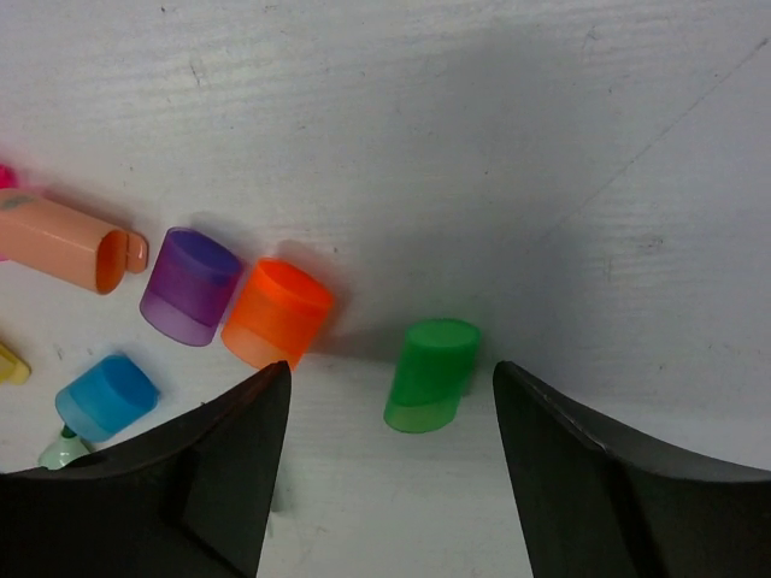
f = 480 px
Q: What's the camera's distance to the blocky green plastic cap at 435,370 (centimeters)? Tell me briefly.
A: Maybe 14.5 cm.
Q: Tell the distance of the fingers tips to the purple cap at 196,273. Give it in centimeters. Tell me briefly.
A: About 6.3 cm.
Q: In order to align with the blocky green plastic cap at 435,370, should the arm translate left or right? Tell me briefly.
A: From what I can see, right.
